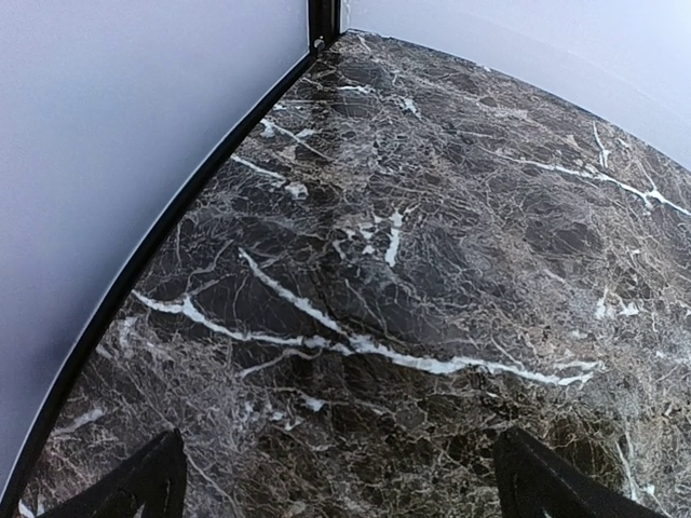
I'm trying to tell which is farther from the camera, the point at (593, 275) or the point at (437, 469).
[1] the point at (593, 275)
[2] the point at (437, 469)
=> 1
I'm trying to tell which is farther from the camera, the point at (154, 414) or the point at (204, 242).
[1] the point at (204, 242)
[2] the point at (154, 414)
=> 1
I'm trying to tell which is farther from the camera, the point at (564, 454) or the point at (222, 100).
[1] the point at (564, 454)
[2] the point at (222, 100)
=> 2
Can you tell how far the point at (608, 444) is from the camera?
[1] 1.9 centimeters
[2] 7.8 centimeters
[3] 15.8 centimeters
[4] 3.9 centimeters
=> 3
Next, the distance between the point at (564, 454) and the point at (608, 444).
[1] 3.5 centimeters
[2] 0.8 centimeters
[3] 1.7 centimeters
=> 1
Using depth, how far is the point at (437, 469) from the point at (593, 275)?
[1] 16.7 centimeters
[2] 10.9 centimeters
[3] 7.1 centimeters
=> 1
